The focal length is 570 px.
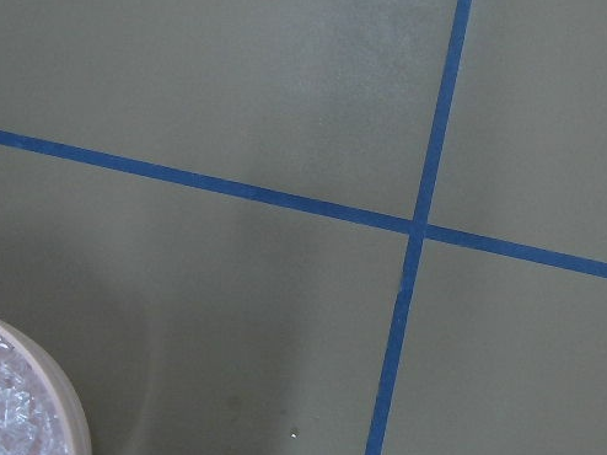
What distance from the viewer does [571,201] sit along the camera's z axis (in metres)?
0.40

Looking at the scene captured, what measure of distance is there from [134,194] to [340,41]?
186 millimetres

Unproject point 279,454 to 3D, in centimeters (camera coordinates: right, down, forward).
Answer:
(-1.6, 14.8, 37.3)

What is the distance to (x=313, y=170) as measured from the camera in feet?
1.32

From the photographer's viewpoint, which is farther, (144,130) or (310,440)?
(144,130)

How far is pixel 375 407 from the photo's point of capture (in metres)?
0.38

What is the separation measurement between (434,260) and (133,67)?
25.7cm

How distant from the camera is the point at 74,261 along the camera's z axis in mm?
394

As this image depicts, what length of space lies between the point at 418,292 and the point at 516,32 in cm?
20.4

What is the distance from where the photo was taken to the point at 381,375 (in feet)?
1.25

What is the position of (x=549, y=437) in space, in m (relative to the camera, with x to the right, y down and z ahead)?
(0.161, 0.137, 0.372)

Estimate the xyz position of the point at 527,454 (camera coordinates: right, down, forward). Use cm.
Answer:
(14.6, 14.7, 37.1)

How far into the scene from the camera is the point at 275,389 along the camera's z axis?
0.38 m

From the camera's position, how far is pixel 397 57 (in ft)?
1.36

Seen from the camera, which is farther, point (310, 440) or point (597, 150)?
point (597, 150)

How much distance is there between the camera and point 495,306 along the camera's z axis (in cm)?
38.5

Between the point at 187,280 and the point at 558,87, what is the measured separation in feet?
0.97

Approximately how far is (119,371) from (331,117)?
8.98 inches

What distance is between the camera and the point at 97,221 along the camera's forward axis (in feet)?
1.30

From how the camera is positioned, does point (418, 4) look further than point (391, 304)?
Yes

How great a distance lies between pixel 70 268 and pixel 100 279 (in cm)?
2.2
